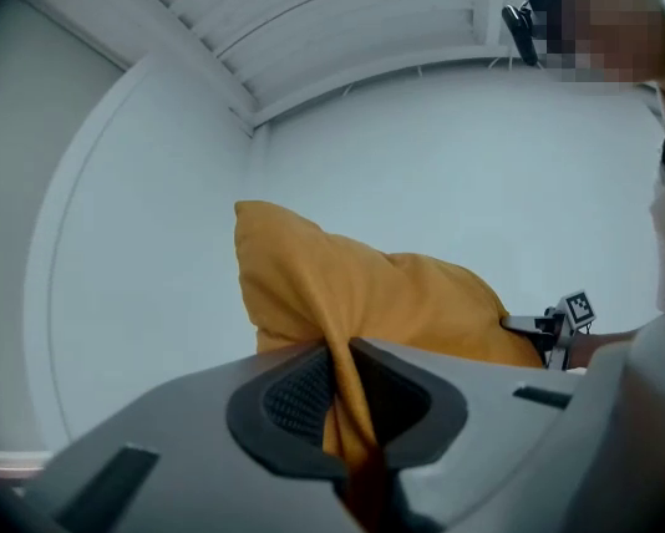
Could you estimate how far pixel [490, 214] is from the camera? ~66.8 centimeters
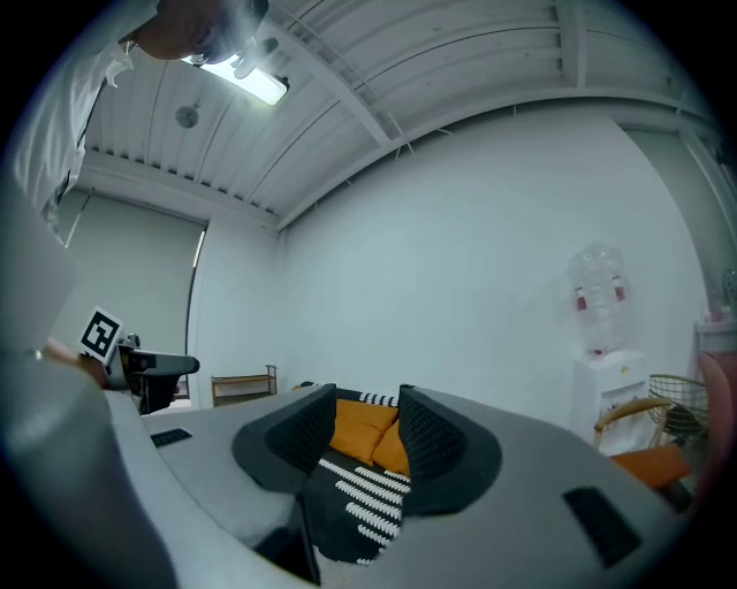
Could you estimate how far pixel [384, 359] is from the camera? ~115.0 centimeters
